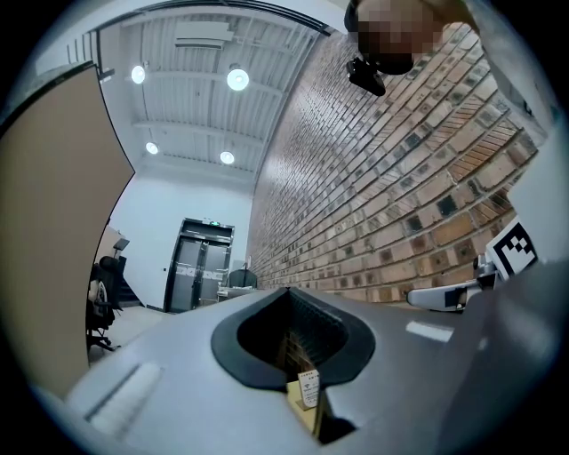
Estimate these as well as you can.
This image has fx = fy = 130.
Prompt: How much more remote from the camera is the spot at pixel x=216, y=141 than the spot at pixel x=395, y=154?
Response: Close to 3674 mm.

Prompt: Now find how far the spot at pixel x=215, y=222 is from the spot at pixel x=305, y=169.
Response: Approximately 4005 mm.

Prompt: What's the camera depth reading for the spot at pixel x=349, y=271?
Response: Maybe 501 mm.

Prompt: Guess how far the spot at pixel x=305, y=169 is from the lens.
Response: Roughly 1077 mm from the viewpoint.

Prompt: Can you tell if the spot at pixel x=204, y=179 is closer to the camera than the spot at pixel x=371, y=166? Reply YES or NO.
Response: NO

